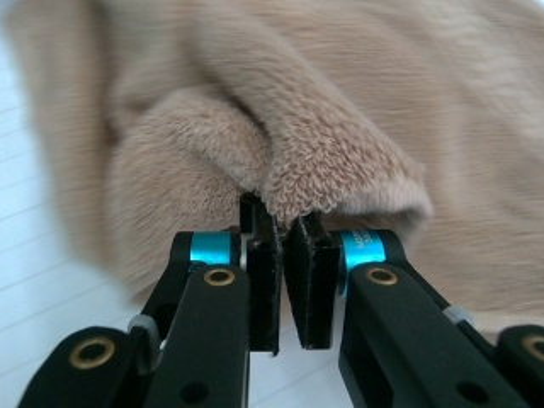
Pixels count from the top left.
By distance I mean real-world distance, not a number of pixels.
range point (473, 216) to point (434, 245):
29 mm
sensor-to-point (473, 216) distance:
200 mm
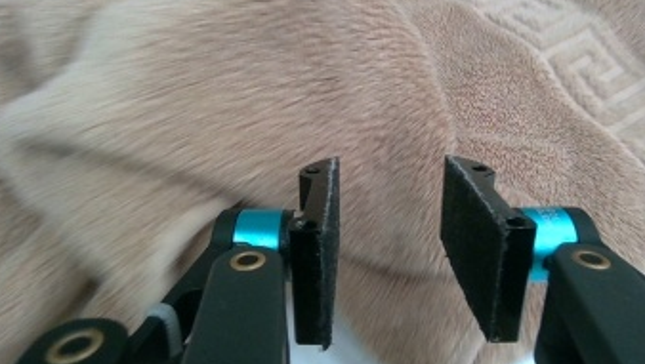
range the towel at (229, 90) to point (512, 130):
126 mm
sensor-to-towel at (229, 90) distance:
186 mm
